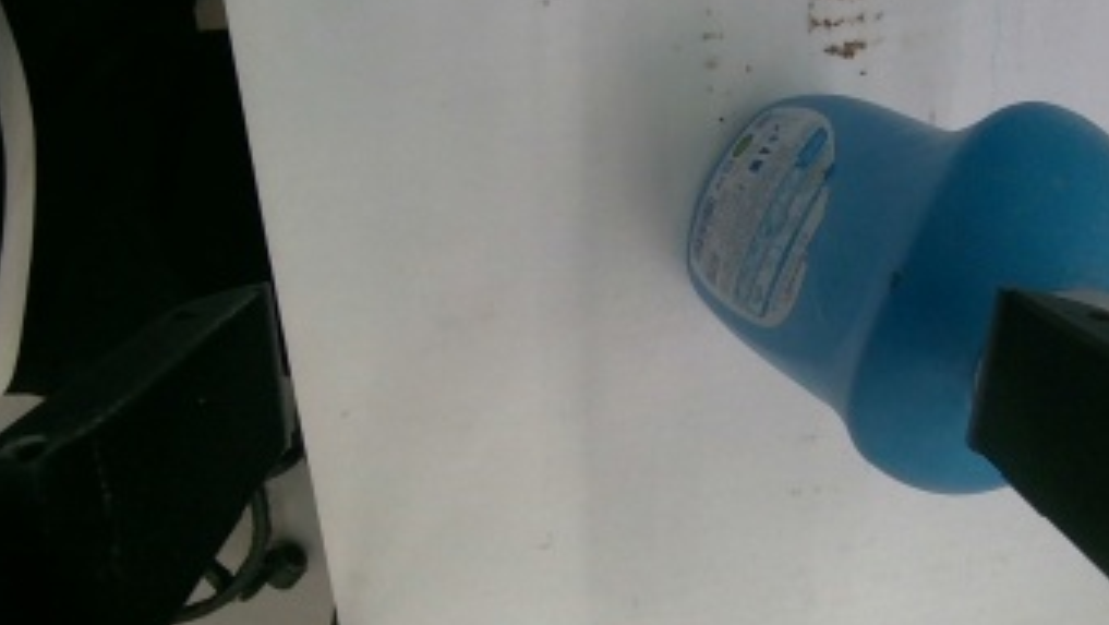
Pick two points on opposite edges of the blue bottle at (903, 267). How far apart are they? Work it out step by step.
Physical span ≈ 7.8 cm
Edges: (805, 385), (1041, 104)
Span in the image = √((1041 - 805)² + (385 - 104)²) = 367 px
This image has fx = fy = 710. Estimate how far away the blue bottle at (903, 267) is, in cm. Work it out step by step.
Depth = focal length × physical span / span in the image = 710 × 7.8 / 367 = 15.1 cm
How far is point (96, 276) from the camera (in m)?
0.371
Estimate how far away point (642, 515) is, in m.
0.323
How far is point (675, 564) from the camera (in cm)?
33.0
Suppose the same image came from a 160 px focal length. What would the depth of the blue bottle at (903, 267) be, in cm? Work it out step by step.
Depth = focal length × physical span / span in the image = 160 × 7.8 / 367 = 3.4 cm
